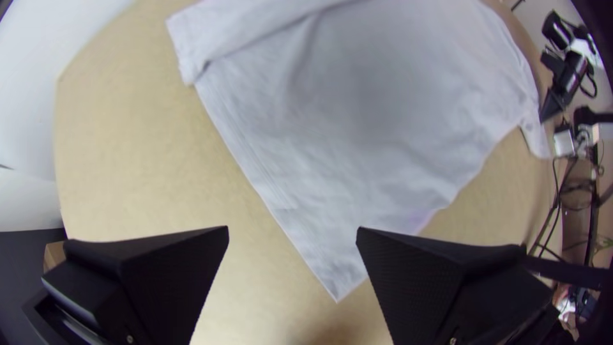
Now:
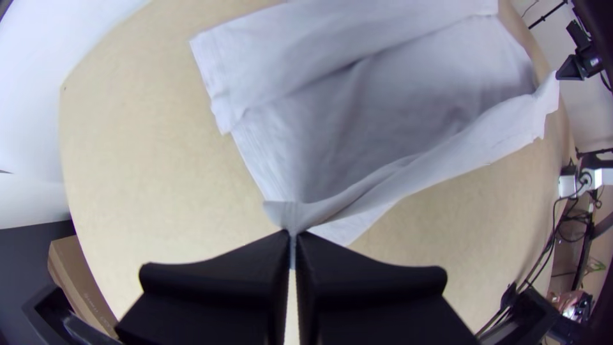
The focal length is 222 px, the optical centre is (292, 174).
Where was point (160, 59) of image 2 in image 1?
[141, 39]
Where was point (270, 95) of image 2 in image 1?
[229, 52]
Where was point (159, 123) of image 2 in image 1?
[136, 88]
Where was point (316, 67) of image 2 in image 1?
[270, 27]
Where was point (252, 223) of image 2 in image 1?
[209, 162]
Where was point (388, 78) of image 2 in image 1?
[339, 29]
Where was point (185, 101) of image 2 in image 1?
[159, 67]
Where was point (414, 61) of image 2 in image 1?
[365, 16]
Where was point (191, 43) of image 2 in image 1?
[167, 22]
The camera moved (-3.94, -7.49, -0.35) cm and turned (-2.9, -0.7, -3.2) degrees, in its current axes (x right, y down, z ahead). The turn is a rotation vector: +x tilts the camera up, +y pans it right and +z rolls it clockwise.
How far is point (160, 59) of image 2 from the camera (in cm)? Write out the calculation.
Match in image 1: (141, 39)
Lens distortion: too large to triangulate
Depth ≈ 22.0 cm
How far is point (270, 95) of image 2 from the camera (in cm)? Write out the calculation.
Match in image 1: (229, 52)
Lens distortion: too large to triangulate
Depth ≈ 21.5 cm
